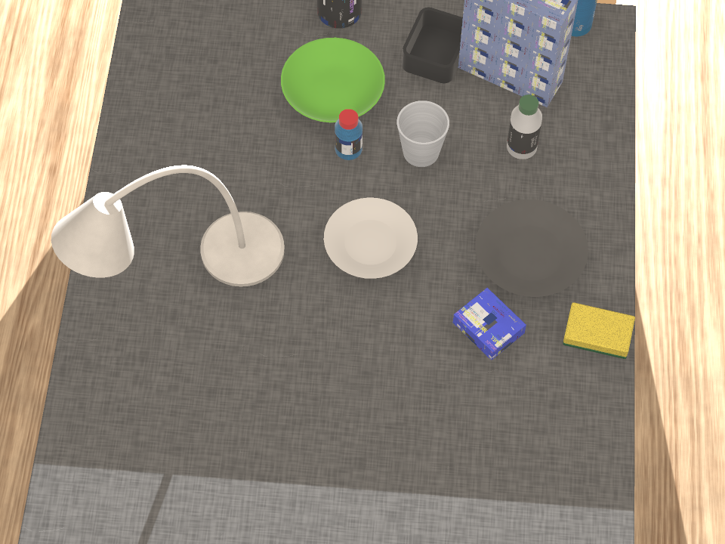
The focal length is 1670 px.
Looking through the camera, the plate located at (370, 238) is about 2.58 m away.
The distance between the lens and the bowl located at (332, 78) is 2.73 m.
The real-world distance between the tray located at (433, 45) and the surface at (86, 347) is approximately 0.77 m.
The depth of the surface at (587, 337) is 2.48 m.
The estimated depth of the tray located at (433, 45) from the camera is 2.77 m.
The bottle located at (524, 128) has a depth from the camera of 2.59 m.
